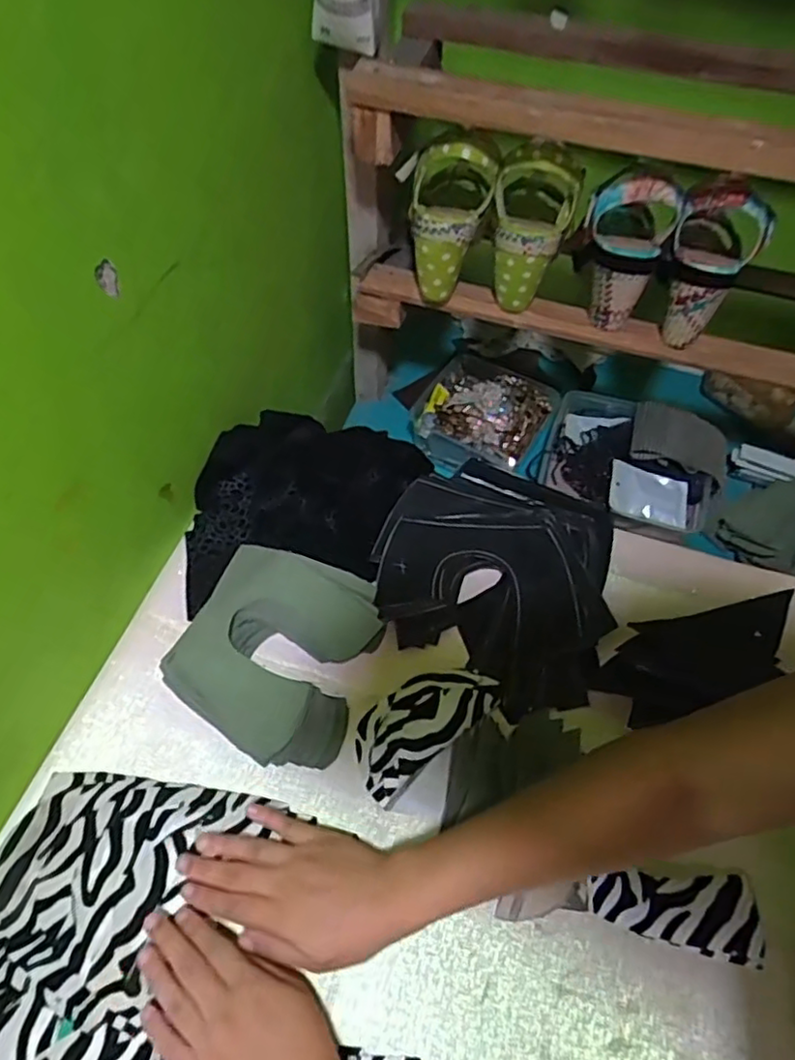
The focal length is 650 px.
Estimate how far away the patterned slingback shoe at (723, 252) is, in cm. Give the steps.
Edges: (763, 200), (660, 338)
Physical size across the line of sight: about 16.1 cm
Size in pixels = sqrt((763 - 660)^2 + (338 - 200)^2) = 172 px
Depth = focal length * physical size / size in pixels = 650 * 16.1 / 172 = 60.8 cm
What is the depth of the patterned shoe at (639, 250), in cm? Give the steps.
Edges: (670, 177), (594, 326)
Physical size across the line of sight: about 16.0 cm
Size in pixels = sqrt((670 - 594)^2 + (326 - 177)^2) = 167 px
Depth = focal length * physical size / size in pixels = 650 * 16.0 / 167 = 62.3 cm
